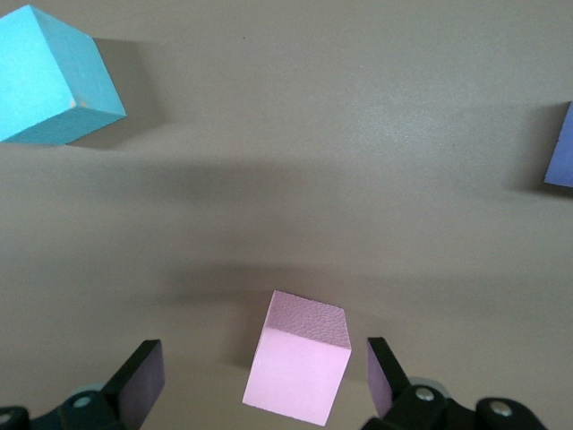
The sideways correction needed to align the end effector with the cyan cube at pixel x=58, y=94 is 5.0 in left.
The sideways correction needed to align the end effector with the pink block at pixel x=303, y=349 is 0.8 in right.
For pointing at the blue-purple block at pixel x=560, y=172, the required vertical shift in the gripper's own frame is up.
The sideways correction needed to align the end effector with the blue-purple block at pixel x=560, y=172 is 8.0 in right.
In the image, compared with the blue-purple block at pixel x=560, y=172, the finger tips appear lower.
